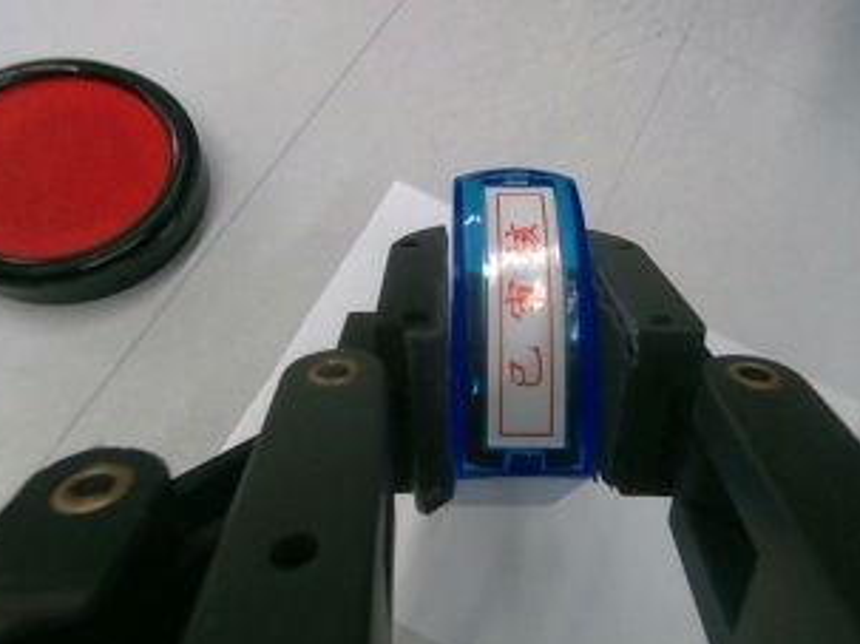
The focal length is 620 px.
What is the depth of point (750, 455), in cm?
6.5
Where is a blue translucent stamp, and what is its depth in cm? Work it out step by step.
Location: (523, 339)
Opposite edges: (525, 171), (525, 475)
Apparent size = 475 − 171 = 304 px
Actual size ≈ 5.2 cm
Distance from the camera = focal length × actual size / apparent size = 620 × 5.2 / 304 = 10.6 cm
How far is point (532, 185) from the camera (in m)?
0.11
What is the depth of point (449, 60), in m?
0.20
